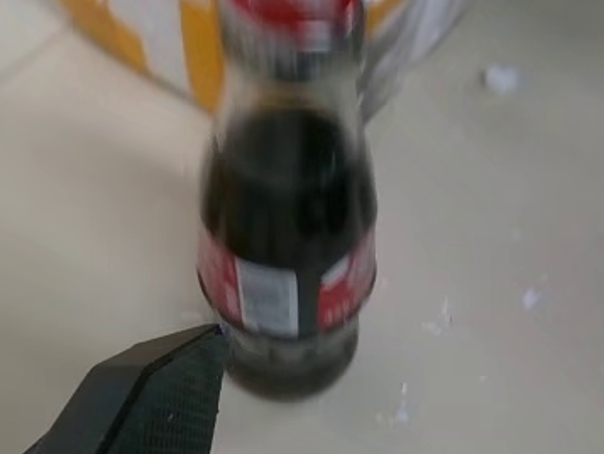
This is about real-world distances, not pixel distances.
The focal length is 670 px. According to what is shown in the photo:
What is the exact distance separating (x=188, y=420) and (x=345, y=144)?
0.099m

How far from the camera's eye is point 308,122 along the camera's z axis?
0.527ft

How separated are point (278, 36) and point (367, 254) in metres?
0.085

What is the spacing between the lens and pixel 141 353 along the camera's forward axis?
8.8cm

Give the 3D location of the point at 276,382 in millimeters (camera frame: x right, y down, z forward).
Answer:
(-10, 60, 259)

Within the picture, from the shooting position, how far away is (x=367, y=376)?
26.2 centimetres

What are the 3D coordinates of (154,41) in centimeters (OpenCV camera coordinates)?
(-6.3, -8.0, 31.1)

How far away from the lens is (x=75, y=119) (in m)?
0.331

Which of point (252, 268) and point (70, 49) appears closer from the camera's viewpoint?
point (252, 268)

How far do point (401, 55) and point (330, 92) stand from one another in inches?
7.50

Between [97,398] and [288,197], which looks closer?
[97,398]

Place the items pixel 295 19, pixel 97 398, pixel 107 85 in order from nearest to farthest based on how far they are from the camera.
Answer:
pixel 97 398 → pixel 295 19 → pixel 107 85

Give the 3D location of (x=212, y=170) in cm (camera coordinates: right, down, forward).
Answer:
(-2.3, -1.4, 18.2)

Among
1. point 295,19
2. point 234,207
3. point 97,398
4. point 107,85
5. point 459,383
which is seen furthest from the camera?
point 107,85

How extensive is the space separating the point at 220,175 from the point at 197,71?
0.463 feet

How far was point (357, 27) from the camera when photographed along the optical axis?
148 mm

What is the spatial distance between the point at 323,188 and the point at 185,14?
0.460ft

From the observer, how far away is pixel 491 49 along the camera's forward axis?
0.362 metres

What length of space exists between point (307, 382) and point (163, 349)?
0.177 metres

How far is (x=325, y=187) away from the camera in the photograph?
17.3 cm

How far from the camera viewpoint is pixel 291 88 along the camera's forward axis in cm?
15.1

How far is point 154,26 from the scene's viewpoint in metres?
0.302

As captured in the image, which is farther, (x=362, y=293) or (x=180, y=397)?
(x=362, y=293)
